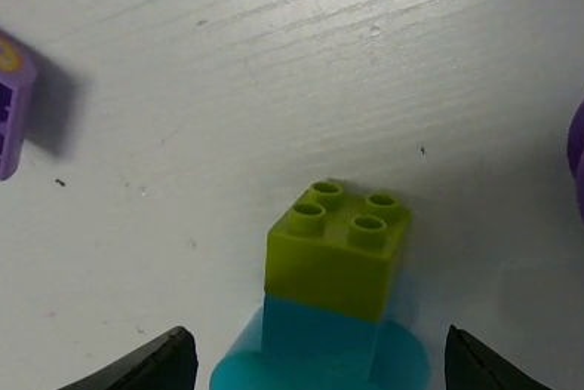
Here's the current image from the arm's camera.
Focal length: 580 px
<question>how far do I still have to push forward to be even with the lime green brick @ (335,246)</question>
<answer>1.4 centimetres</answer>
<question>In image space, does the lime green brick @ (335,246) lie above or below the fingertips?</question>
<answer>above</answer>
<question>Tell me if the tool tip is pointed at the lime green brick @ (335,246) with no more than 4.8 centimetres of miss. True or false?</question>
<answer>true</answer>
